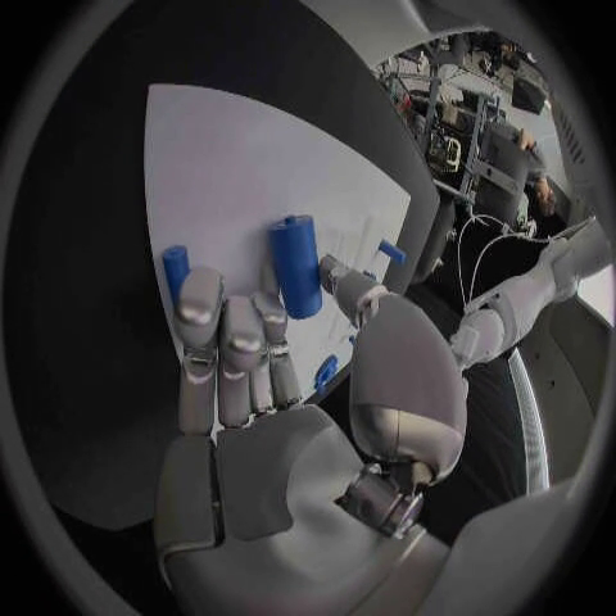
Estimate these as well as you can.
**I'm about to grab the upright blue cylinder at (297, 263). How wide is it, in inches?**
1.3in

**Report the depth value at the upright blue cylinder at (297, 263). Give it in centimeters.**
11.7cm

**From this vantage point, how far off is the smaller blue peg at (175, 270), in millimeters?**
77mm

